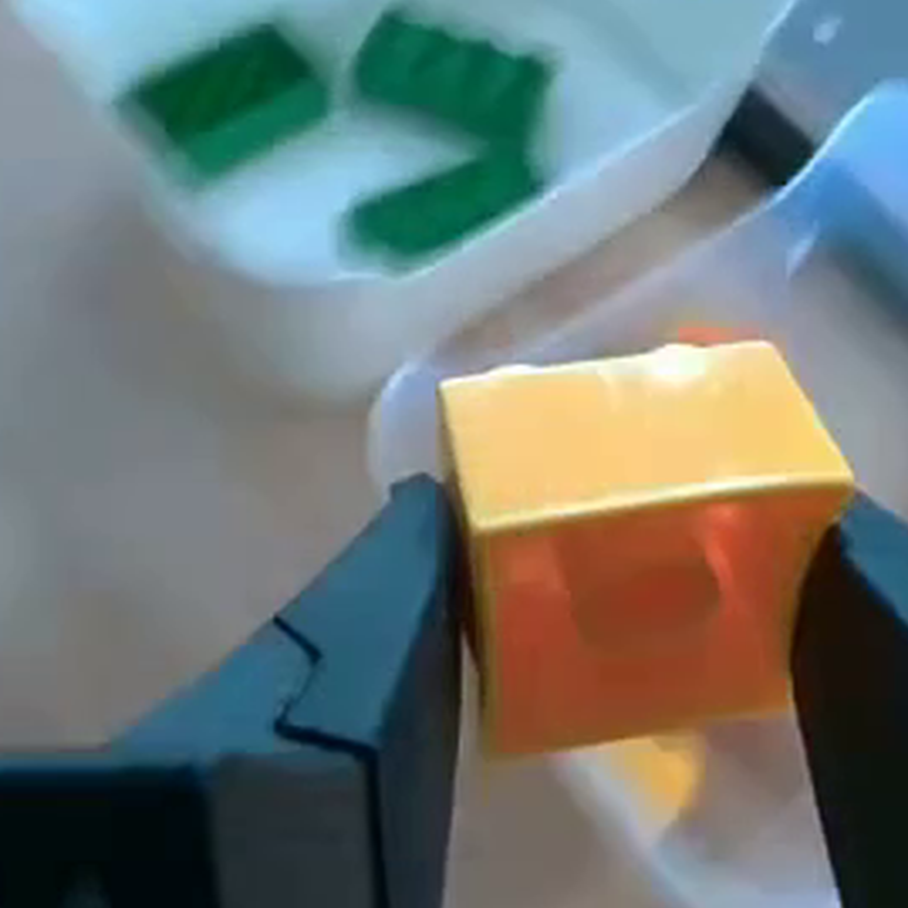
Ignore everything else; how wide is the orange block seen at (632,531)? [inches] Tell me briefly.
Just about 1.2 inches.
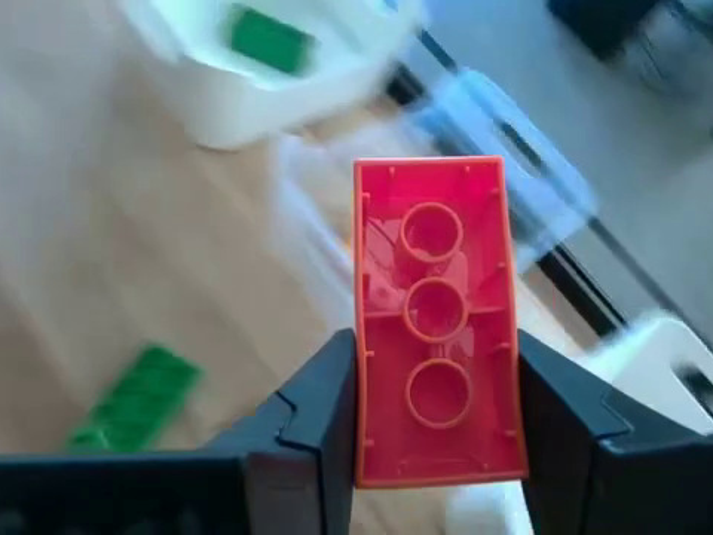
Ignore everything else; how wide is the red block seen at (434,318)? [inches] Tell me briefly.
Just about 1.2 inches.
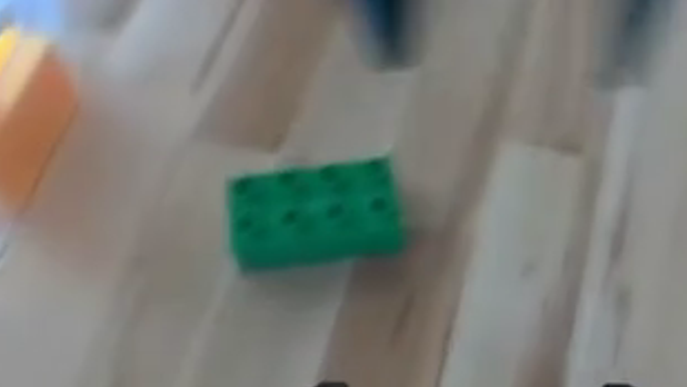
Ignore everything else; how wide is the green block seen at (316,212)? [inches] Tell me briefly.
Just about 1.4 inches.
